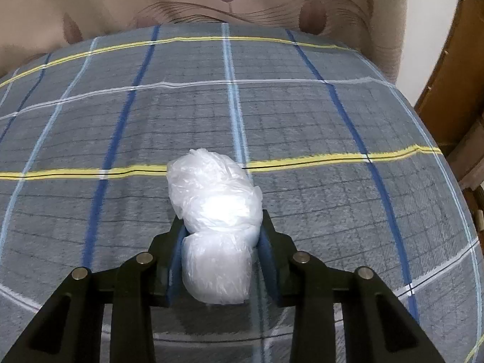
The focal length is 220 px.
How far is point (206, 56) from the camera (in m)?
0.26
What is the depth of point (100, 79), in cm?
23.7
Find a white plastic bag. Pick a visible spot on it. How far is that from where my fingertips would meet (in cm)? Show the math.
Where the fingertips would meet: at (223, 220), depth ≈ 12.9 cm
White plastic bag: at (214, 195), depth ≈ 9.8 cm
Forward = object depth - fingertip depth = 9.8 - 12.9 = -3.1 cm
Right of the fingertips ≈ -0.5 cm
Down from the fingertips ≈ -2.1 cm
Straight-line distance = sqrt(forward^2 + right^2 + down^2) = sqrt((-3.1)^2 + (-0.5)^2 + (-2.1)^2) = 3.8 cm
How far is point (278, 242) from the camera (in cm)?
8.5
